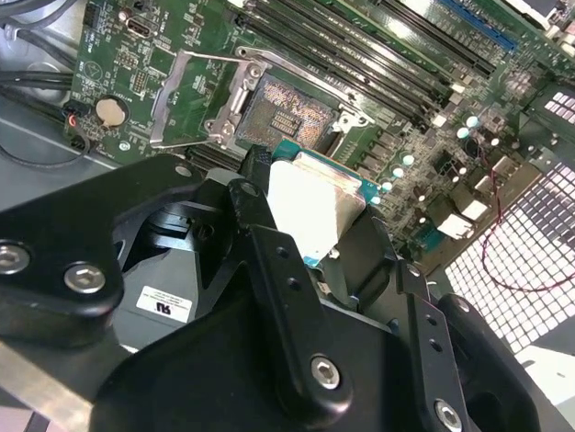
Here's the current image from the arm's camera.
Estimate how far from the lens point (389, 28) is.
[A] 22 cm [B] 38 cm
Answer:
A
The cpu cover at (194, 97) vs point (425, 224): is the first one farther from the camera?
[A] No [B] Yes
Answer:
A
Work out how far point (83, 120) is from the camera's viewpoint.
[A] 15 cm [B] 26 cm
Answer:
B
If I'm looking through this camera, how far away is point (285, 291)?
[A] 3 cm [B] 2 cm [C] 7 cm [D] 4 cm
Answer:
C
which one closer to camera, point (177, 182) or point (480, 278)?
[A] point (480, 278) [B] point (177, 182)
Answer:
B
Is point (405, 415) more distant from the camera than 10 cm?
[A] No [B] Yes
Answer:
A
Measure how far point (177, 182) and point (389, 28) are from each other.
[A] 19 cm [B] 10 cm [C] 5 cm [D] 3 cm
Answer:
A
